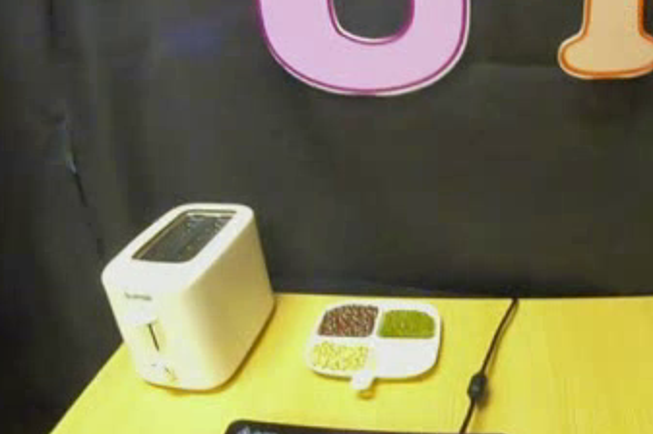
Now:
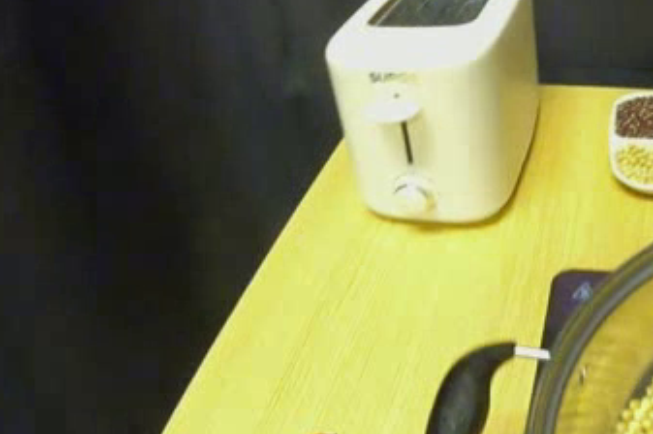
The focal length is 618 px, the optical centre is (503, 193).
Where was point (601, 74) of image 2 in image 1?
[330, 282]
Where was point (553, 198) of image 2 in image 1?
[266, 375]
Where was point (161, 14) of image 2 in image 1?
[17, 221]
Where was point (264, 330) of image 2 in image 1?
out of view
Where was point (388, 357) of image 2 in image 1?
out of view
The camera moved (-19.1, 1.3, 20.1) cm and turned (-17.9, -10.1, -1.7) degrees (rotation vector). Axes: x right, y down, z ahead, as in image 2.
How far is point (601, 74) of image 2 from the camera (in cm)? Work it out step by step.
In image 1: (330, 282)
Lens distortion: too large to triangulate
Depth by eye ~ 62.0 cm
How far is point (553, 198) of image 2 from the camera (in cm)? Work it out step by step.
In image 1: (266, 375)
Lens distortion: too large to triangulate
Depth by eye ~ 48.7 cm
